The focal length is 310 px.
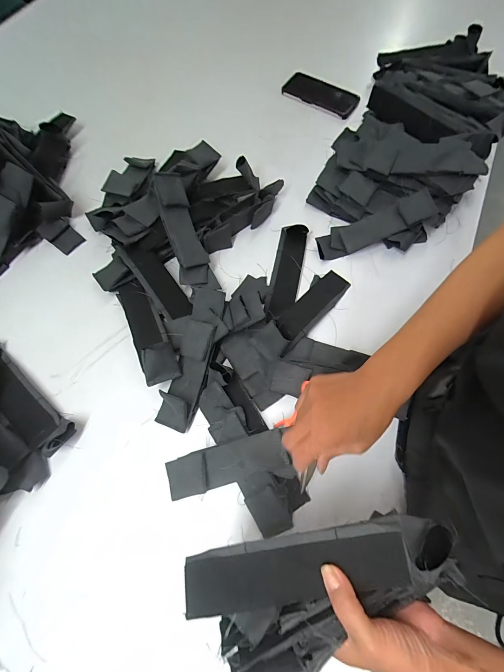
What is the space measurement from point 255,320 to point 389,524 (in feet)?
0.879

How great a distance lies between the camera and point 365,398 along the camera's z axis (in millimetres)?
273

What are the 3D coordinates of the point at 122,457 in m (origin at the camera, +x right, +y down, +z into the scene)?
(-0.181, 0.171, 0.427)

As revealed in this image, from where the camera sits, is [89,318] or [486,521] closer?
[486,521]

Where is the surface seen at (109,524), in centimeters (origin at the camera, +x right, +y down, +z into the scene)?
(-18.9, 25.2, 40.7)

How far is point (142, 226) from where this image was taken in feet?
1.592

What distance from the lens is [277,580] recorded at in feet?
0.826

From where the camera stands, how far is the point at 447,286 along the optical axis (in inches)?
11.71

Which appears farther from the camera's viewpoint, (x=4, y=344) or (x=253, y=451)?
(x=4, y=344)

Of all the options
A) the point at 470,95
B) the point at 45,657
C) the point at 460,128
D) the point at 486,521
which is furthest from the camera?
the point at 470,95

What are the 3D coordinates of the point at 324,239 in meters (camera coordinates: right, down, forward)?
(0.125, -0.166, 0.527)

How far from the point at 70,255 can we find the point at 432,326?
1.879ft

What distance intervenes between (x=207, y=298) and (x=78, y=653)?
44.2 centimetres

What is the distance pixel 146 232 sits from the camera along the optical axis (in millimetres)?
486

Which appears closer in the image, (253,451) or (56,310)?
(253,451)

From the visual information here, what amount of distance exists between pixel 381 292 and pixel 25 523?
0.600 metres

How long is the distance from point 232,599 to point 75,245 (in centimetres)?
57.1

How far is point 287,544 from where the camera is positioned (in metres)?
0.265

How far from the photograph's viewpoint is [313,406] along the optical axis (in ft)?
0.897

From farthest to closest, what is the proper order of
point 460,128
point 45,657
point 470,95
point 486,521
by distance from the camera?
1. point 470,95
2. point 460,128
3. point 45,657
4. point 486,521

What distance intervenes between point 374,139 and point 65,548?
2.469 ft

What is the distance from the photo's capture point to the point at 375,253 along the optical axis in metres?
0.536

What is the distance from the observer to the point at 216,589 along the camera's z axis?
248 millimetres
